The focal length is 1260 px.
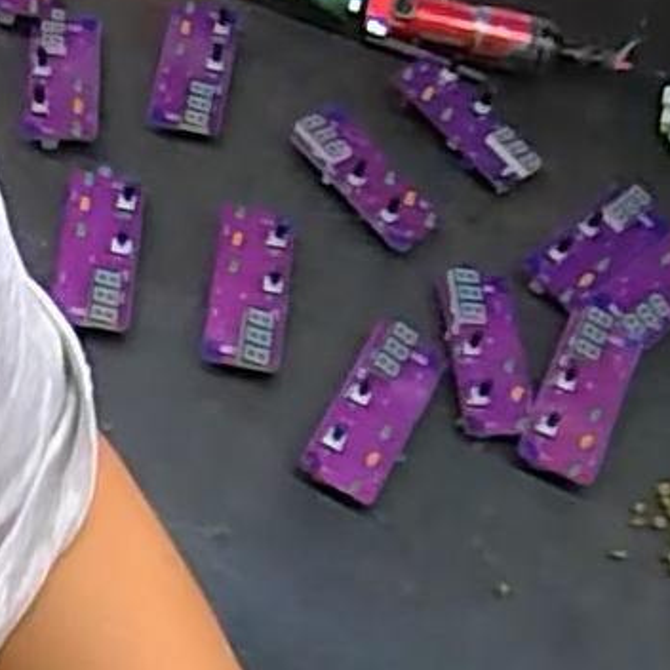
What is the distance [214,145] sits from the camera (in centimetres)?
84.5

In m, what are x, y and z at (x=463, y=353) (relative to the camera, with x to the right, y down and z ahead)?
(0.079, 0.011, 0.780)

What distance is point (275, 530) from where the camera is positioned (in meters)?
0.72

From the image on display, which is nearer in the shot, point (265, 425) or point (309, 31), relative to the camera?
point (265, 425)

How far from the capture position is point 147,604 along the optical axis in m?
0.37

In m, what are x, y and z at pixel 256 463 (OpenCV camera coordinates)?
(-0.047, 0.076, 0.736)

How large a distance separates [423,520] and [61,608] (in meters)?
0.40

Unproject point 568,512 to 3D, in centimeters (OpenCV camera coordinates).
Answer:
(13.7, 10.5, 74.9)

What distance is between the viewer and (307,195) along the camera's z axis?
0.84 m

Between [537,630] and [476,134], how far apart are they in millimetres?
340

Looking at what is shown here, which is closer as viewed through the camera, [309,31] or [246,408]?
[246,408]

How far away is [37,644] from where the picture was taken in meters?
0.35

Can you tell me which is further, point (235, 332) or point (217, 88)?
point (217, 88)

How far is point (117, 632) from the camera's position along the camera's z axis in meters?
0.36

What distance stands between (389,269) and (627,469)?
196 millimetres

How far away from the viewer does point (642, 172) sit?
898mm

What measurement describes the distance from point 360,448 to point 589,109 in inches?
13.11

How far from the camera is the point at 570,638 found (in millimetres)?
715

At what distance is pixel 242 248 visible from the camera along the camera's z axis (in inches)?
30.86

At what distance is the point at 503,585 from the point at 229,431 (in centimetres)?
18.1

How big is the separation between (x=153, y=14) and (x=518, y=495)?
0.45 metres
